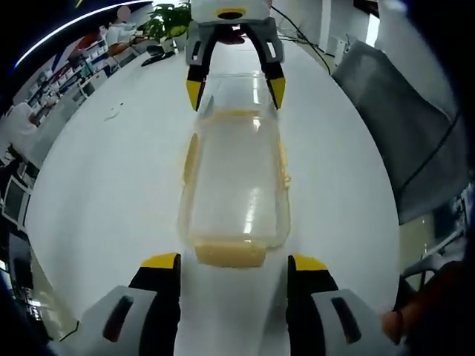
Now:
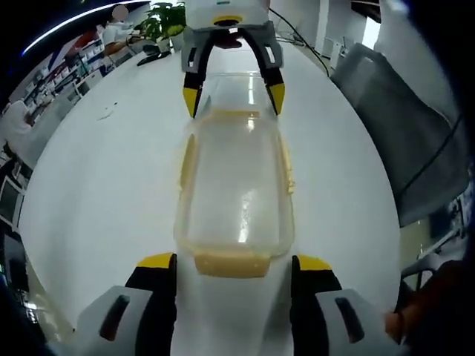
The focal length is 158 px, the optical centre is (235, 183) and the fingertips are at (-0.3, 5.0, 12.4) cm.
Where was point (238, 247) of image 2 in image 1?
[237, 238]
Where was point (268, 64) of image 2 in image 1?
[269, 58]
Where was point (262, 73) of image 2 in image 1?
[263, 68]
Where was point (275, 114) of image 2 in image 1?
[276, 109]
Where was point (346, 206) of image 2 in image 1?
[343, 203]
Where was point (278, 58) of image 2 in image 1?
[279, 53]
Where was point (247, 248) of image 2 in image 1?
[245, 238]
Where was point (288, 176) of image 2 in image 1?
[284, 172]
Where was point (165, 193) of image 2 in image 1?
[170, 189]
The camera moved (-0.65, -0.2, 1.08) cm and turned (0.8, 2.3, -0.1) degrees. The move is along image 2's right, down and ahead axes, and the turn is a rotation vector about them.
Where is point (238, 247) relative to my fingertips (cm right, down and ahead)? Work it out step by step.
Same point in image 1: (237, 238)
Lens distortion: small
With the camera's turn undone = (237, 238) rotated by (-0.8, -2.3, 0.1) degrees = (231, 241)
Parallax in x = 231 − 238 = -7 px, too small to triangulate
Depth by eye ≈ 13.4 cm
Right of the camera ≈ 0.3 cm
Down from the camera ≈ 5.8 cm
From the fingertips = (right, down, depth) − fingertips = (0.3, 5.8, 13.4) − (-0.3, 5.0, 12.4) = (0.6, 0.8, 1.0) cm
Would the fingertips close on that exact spot? maybe
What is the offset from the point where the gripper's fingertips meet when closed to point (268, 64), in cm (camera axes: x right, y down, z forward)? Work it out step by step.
Same point in image 1: (269, 58)
Lens distortion: too large to triangulate
Depth by eye ≈ 14.5 cm
Right of the camera ≈ 4.0 cm
Down from the camera ≈ -14.3 cm
From the fingertips = (right, down, depth) − fingertips = (4.0, -14.3, 14.5) − (-0.3, 5.0, 12.4) = (4.3, -19.3, 2.1) cm
Would the fingertips close on that exact spot? no
